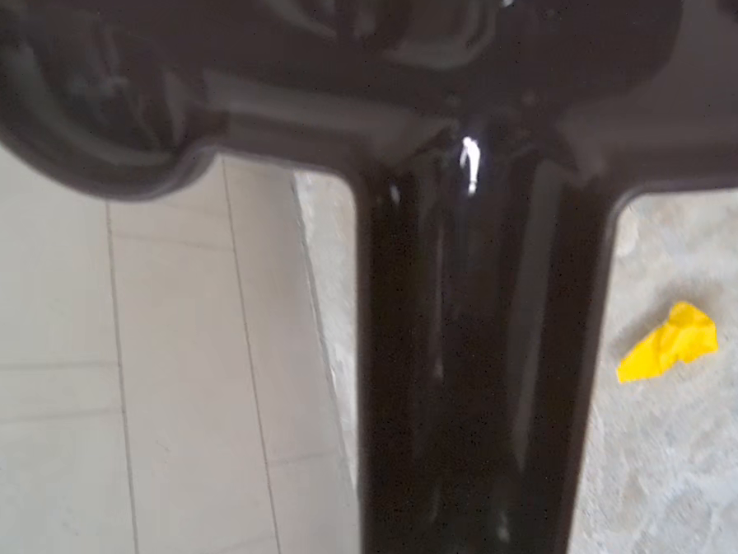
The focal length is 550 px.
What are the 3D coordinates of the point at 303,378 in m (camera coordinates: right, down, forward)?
(-0.066, 0.103, 0.601)

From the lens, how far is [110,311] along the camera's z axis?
50.3 cm

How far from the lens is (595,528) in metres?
0.348

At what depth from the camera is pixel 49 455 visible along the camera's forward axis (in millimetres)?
437

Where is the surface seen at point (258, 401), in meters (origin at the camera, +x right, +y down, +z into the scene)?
(-0.105, 0.116, 0.559)

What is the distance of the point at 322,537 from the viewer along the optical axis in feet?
1.795

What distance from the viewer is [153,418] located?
49.2 cm

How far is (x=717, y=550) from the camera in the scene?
11.57 inches

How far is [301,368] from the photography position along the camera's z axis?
60.4 cm

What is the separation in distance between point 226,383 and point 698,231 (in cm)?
42.3

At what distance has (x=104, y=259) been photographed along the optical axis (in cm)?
51.5

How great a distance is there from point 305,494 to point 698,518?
365 millimetres

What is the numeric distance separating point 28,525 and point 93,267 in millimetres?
193

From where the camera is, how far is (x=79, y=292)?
493 mm

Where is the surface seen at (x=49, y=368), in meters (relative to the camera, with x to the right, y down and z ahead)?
(-0.240, 0.067, 0.458)
